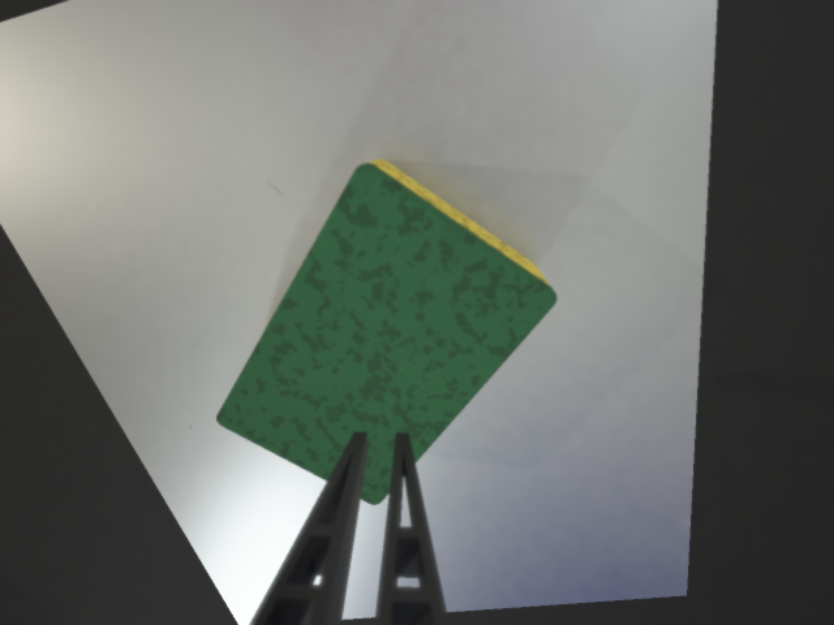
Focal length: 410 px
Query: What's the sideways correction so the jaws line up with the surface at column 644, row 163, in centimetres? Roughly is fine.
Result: 8 centimetres right.
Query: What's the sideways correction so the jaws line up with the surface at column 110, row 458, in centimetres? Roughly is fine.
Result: 13 centimetres left.
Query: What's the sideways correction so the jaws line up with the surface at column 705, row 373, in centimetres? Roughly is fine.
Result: 11 centimetres right.
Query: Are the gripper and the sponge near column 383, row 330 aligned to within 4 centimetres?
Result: yes
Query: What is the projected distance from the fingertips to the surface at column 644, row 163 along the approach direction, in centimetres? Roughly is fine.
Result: It's 5 centimetres.
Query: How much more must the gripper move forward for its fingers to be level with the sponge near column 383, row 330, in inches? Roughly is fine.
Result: The sponge near column 383, row 330: 1 inch.
